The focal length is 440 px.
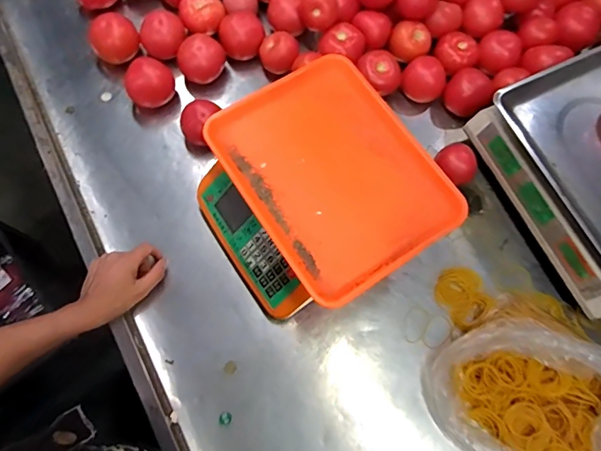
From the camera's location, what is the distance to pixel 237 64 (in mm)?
761

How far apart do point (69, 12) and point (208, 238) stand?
0.48m

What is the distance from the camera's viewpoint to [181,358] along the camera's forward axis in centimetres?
60.5

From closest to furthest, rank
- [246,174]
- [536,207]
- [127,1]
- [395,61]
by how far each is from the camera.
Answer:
1. [246,174]
2. [536,207]
3. [395,61]
4. [127,1]

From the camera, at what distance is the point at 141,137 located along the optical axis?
0.71 metres

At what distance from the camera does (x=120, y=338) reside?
23.14 inches

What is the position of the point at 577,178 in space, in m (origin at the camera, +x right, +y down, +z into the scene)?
(0.390, -0.066, 0.623)

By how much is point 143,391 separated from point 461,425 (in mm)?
422

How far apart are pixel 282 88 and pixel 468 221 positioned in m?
0.35

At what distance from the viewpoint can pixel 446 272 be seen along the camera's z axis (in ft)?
2.17

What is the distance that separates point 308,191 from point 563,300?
0.42 m

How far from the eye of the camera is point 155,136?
71.3 cm

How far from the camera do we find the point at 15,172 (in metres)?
1.58

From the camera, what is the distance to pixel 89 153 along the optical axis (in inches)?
27.24

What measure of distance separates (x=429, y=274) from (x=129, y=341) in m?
0.44

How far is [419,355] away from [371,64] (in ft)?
1.50

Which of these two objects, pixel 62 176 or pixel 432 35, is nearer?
pixel 62 176

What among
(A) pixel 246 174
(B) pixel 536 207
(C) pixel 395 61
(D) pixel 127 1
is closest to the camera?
(A) pixel 246 174

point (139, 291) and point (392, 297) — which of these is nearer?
point (139, 291)

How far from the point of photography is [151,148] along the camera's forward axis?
2.312 ft

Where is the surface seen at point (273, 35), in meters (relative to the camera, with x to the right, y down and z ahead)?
(-0.043, -0.307, 0.717)

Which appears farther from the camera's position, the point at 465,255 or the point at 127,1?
the point at 127,1

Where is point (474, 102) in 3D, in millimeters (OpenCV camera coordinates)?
(278, -196, 707)
